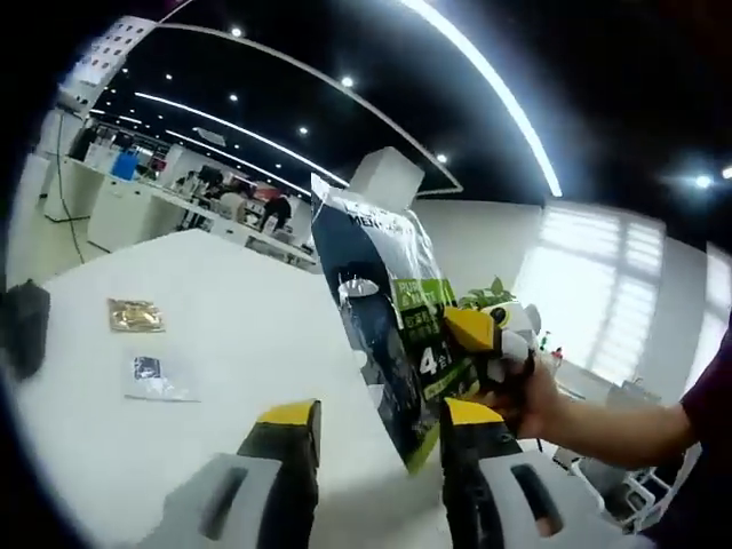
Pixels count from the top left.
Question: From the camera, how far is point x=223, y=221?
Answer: 80.3 inches.

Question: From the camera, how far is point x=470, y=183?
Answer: 114.5 inches.

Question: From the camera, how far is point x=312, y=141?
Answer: 139.6 inches.

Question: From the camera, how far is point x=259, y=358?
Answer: 8.3 inches.

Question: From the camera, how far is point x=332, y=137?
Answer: 129.6 inches.

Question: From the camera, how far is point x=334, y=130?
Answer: 121.4 inches.

